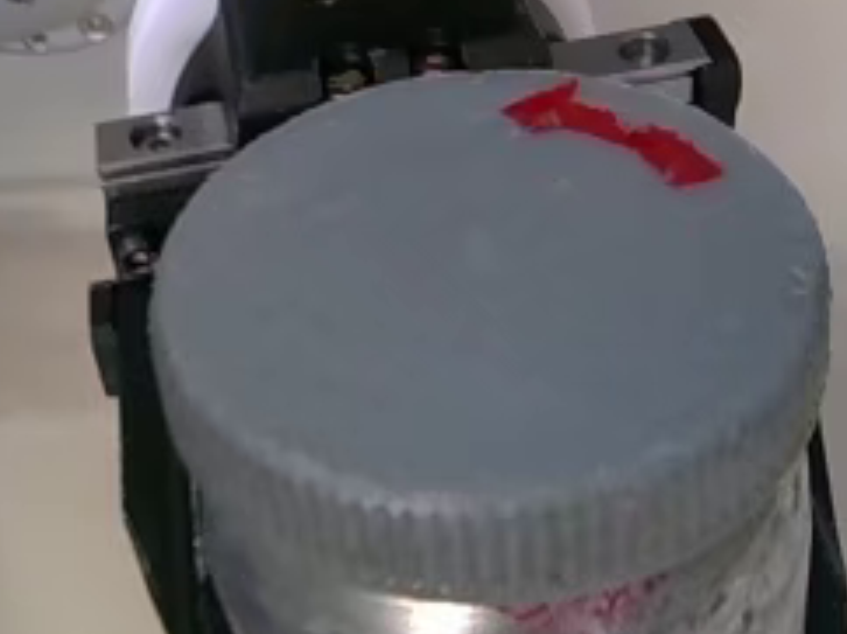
Quick check: width of the lid at <491, 327>? Roughly is fine. 0.04 metres
For this image, determine the depth of the red strip at <554, 110>. Roughly is fine. 0.10 metres
Give me the range from the camera to the lid at <491, 327>. Roughly is fine. 0.09 metres
